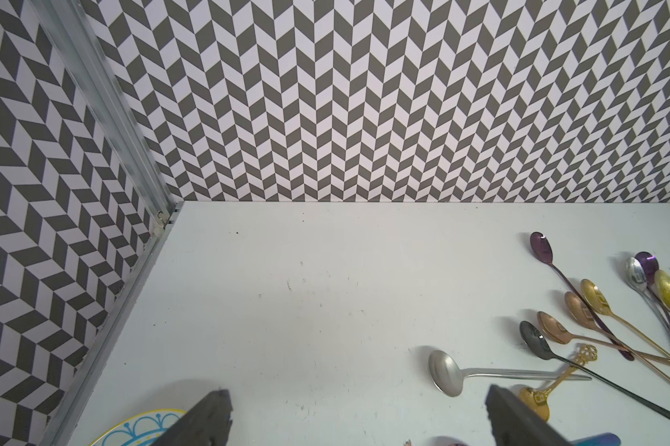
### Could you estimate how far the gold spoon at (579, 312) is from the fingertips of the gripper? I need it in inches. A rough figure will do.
The gap is 18in.

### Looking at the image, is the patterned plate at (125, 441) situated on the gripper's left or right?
Looks like left.

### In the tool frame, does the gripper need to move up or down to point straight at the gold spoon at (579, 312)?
The gripper should go down.

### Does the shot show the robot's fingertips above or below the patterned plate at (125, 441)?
In the shot, the robot's fingertips are above the patterned plate at (125, 441).

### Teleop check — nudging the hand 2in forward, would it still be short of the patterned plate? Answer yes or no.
Yes

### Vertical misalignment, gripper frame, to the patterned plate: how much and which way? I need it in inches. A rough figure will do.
Move 8in down.

